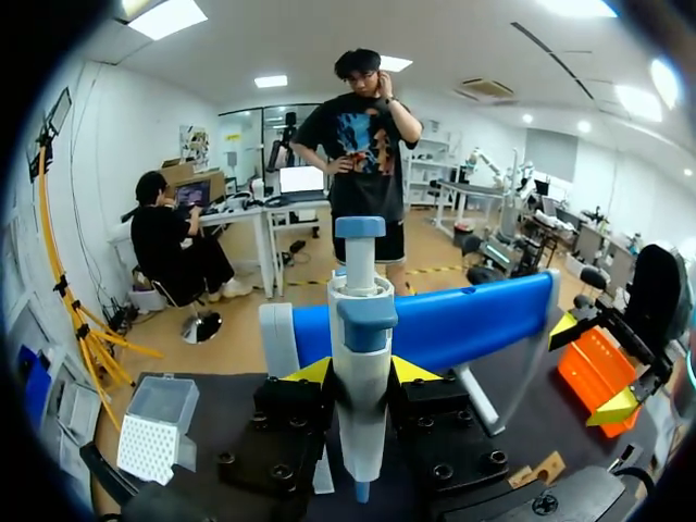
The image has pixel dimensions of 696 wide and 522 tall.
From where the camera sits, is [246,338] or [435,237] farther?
[435,237]

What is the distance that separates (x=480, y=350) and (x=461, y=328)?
4.0 cm

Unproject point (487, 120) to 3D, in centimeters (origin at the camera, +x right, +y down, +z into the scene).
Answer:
(297.2, -351.7, 386.3)

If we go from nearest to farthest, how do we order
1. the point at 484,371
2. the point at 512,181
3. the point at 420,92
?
the point at 484,371
the point at 512,181
the point at 420,92

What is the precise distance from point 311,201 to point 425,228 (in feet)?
7.485

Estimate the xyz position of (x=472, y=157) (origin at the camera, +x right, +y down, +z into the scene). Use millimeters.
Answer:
(1323, -1343, 2221)

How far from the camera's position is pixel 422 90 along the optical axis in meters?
3.411

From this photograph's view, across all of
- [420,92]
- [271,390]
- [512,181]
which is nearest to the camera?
[271,390]

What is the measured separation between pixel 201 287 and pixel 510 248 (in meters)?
2.887

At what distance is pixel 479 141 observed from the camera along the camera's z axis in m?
4.110

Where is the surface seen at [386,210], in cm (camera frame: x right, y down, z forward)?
(14.6, -32.8, 119.3)

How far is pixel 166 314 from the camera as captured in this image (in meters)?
1.475

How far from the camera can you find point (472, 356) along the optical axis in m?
0.178

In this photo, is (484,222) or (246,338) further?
(484,222)

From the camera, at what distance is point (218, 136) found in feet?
13.062

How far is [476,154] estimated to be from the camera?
2.149 metres

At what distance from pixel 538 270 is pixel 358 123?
275.9 cm

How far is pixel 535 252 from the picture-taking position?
2084 mm

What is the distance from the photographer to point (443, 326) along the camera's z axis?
0.162 metres

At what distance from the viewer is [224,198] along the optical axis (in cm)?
295.3

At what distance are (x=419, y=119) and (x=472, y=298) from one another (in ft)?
15.775

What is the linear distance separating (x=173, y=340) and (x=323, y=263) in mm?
1621

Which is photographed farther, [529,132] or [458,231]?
[529,132]
